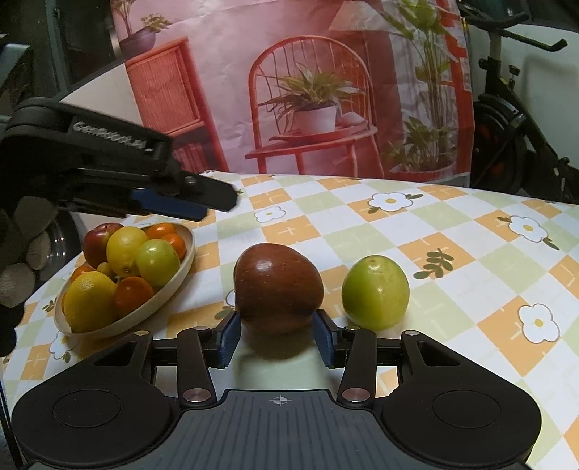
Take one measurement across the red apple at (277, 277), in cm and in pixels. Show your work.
True size ≈ 5.0 cm
Edges: (276, 244), (281, 334)
Size in pixels = √((281 - 276)² + (334 - 244)²) = 90 px
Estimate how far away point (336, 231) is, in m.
0.279
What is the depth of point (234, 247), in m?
0.297
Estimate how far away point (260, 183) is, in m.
0.461
